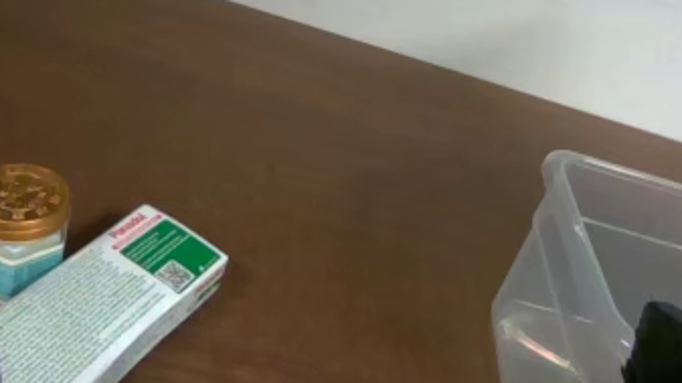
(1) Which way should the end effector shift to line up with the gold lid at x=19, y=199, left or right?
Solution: That's left.
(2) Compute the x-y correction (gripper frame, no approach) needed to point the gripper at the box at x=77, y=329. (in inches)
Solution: The gripper should go 3.6 inches to the left and 4.4 inches down.
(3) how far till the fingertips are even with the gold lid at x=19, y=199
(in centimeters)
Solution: Approx. 15.1 centimeters.
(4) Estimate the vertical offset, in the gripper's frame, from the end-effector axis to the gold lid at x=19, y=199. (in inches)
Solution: It's 3.0 inches down in the gripper's frame.
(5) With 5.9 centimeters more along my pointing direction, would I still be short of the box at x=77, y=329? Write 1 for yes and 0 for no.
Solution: 1
